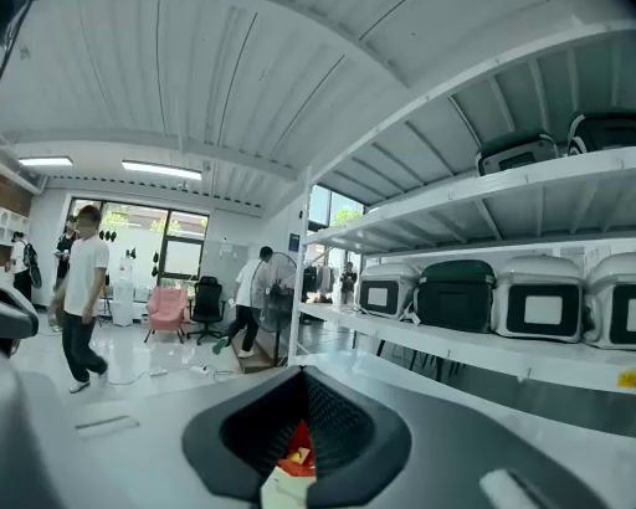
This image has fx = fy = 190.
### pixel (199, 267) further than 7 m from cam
no

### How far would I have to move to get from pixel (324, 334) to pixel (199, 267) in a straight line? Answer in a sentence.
It's about 3.16 m.

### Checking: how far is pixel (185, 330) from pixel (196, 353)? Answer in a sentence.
My estimate is 0.91 m.

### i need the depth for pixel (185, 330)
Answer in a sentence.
I'd say 2.78 m.

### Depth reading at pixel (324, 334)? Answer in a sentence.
Pixel (324, 334) sits about 3.57 m away.

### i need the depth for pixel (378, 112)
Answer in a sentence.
Pixel (378, 112) sits about 1.51 m away.

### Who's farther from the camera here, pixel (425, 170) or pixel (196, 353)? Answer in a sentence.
I'd go with pixel (196, 353).

